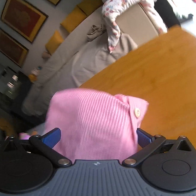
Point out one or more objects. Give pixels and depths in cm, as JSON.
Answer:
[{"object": "wooden table", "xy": [171, 75], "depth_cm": 17.0}]

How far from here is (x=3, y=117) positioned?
5.693 feet

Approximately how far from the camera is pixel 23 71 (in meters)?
2.364

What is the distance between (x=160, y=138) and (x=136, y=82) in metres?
0.164

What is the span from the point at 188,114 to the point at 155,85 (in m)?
0.086

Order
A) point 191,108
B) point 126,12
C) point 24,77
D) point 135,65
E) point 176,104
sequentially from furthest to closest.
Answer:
point 24,77
point 126,12
point 135,65
point 176,104
point 191,108

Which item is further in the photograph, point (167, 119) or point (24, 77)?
point (24, 77)

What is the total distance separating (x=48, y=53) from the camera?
1.821 metres

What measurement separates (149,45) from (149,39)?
51.1 centimetres

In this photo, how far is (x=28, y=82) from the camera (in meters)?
2.425

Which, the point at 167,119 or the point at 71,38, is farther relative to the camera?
the point at 71,38

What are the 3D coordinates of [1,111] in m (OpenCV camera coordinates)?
(-2.369, 0.295, 1.991)

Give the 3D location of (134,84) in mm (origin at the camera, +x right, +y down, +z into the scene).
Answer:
(77, -30, 231)

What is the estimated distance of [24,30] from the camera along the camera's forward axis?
1.490 metres

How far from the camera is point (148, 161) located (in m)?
0.053

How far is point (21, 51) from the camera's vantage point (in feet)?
6.254

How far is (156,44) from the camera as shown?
0.249 m

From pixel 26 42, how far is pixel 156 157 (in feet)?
8.152
